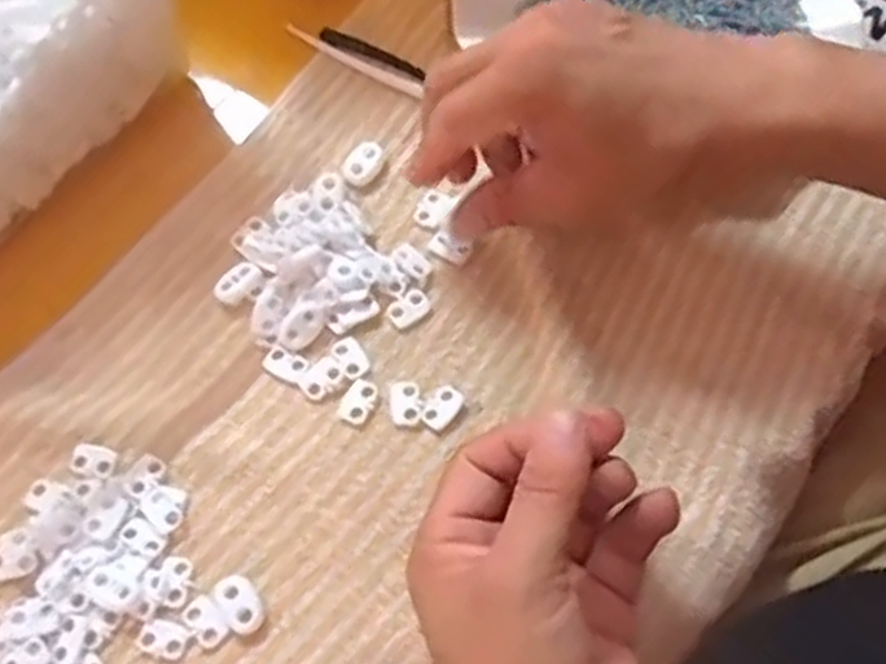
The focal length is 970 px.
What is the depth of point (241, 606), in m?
0.362
